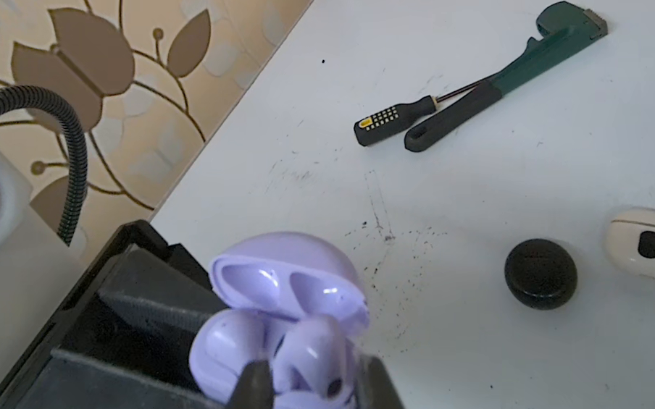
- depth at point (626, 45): 46.0 cm
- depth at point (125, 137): 68.2 cm
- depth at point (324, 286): 13.3 cm
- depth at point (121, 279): 18.0 cm
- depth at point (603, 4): 49.7 cm
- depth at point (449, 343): 40.1 cm
